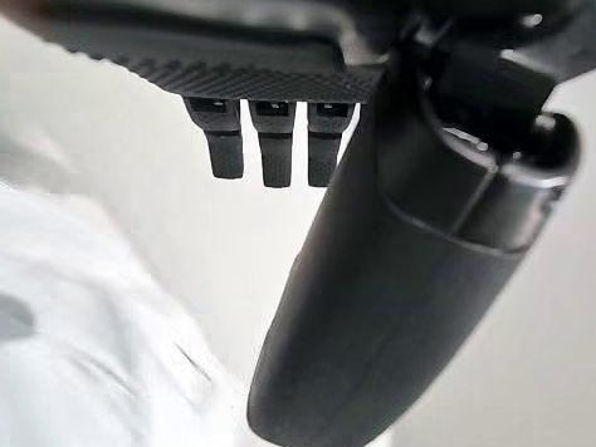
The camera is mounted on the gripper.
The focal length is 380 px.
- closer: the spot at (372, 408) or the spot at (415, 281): the spot at (415, 281)
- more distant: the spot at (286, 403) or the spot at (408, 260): the spot at (286, 403)
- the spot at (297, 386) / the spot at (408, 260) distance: 4.5 centimetres
